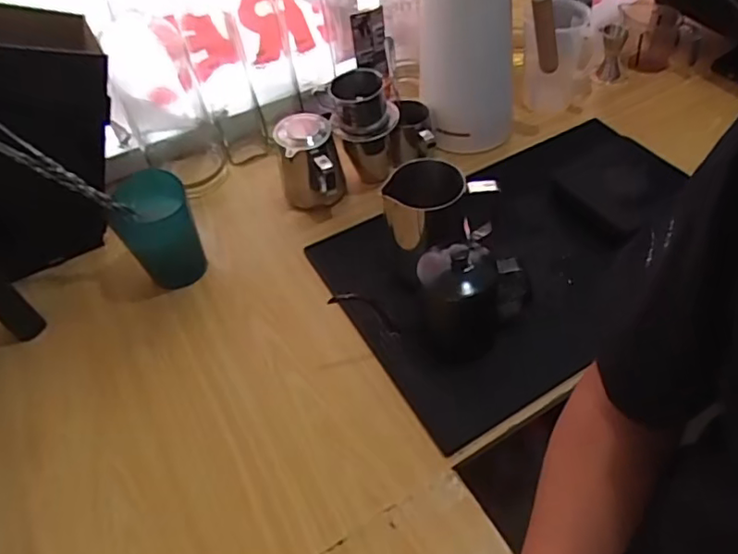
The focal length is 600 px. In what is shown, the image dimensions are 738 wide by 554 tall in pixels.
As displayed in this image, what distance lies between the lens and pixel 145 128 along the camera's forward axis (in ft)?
2.450

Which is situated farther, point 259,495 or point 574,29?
point 574,29

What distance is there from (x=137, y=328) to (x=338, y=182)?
0.261 metres

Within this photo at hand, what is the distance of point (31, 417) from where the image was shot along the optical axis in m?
0.620

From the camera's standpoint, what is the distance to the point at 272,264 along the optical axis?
0.701 meters

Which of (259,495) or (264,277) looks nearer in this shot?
(259,495)

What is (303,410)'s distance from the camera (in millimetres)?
575

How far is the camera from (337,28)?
0.781 metres

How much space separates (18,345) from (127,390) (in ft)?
0.432

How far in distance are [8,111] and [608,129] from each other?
0.686m

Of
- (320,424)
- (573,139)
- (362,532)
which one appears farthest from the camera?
(573,139)

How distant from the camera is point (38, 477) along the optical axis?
58.6cm

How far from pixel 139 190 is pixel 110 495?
0.947 feet

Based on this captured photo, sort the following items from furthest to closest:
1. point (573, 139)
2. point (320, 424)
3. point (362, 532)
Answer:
1. point (573, 139)
2. point (320, 424)
3. point (362, 532)

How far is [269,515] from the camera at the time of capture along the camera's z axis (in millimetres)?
515

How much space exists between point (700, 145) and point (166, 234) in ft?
2.185

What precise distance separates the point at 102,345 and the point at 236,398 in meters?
0.164

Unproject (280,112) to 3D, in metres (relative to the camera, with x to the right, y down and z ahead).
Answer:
(-0.115, -0.227, 0.837)

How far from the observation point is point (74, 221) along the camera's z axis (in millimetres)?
729

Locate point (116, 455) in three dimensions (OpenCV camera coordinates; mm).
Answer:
(-221, 159, 580)

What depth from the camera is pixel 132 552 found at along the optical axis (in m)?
0.516

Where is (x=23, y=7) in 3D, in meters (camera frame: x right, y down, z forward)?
(-0.337, -0.270, 0.646)

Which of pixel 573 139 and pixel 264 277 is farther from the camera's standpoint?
pixel 573 139
